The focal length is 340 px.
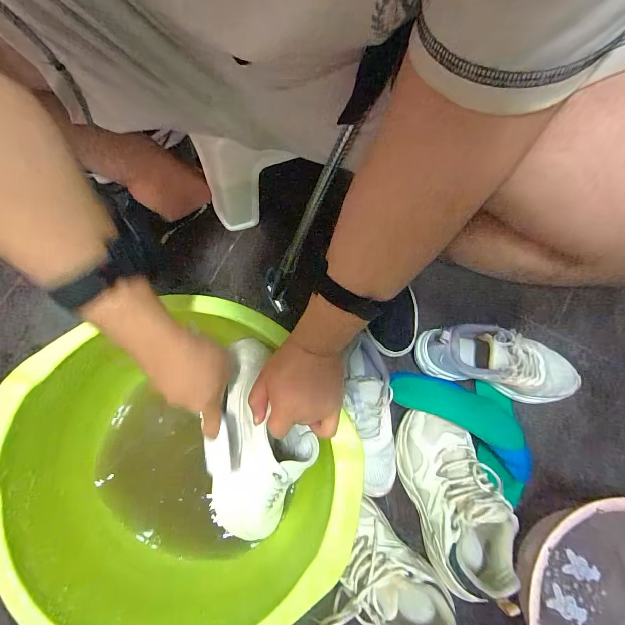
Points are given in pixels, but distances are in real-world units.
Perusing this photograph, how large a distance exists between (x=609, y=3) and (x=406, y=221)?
12.7 centimetres

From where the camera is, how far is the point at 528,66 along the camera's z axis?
0.171 meters

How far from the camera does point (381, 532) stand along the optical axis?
48.1 centimetres

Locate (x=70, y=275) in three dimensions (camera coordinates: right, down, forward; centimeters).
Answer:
(-17.6, -2.6, 23.8)

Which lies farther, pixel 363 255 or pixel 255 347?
pixel 255 347

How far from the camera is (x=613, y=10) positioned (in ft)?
0.505

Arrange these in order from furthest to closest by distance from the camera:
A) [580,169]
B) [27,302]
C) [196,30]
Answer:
[27,302], [196,30], [580,169]

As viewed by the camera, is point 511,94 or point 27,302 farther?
point 27,302

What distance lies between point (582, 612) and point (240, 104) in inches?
33.44

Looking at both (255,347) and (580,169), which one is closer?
(580,169)

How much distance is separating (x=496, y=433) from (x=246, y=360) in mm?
452

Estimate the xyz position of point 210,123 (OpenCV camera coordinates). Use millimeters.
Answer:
(-109, -198, 357)

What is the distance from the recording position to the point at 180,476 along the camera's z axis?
541 mm

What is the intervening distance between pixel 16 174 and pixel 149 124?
0.663 ft

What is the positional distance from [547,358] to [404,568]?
15.35 inches

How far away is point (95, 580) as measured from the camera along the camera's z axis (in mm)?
385

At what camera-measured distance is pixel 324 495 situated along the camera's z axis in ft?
1.283

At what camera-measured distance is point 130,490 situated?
491mm

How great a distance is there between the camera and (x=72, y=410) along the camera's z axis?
0.435m

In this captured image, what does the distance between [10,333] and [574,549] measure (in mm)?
1004

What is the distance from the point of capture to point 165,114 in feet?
1.152

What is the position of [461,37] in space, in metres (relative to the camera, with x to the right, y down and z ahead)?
(0.072, -0.135, 0.173)

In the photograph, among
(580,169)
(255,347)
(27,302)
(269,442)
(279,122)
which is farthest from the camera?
(27,302)
